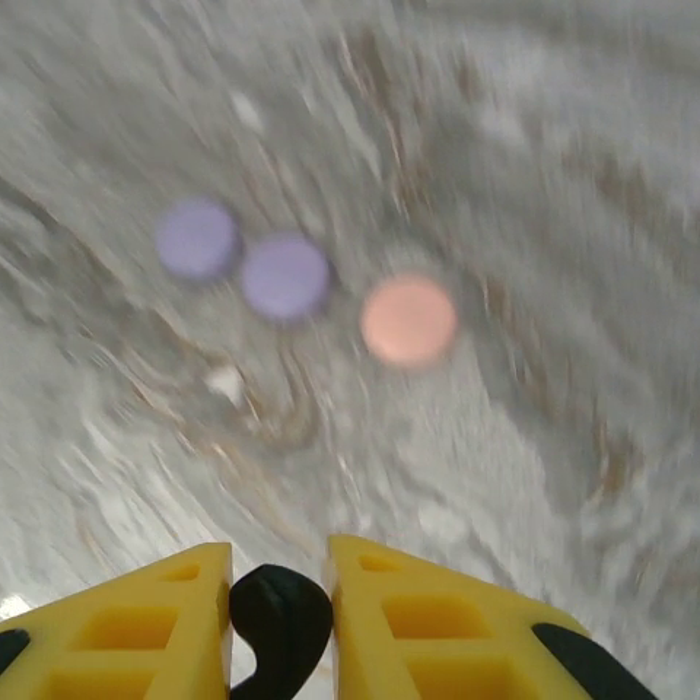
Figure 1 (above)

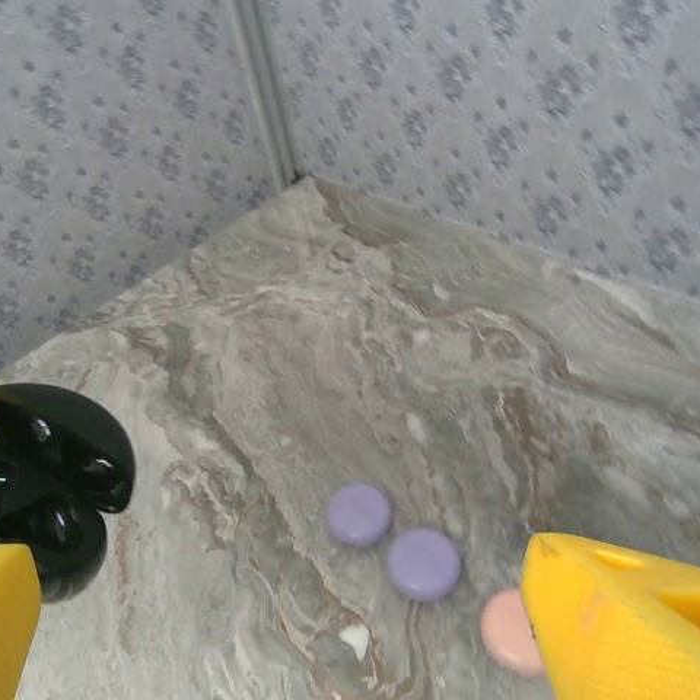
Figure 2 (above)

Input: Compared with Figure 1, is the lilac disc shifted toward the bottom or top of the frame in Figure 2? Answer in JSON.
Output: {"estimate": "bottom"}
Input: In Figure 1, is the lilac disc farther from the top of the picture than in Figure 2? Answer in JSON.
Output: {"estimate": "no"}
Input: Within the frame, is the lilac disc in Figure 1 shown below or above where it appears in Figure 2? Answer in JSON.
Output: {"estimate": "above"}
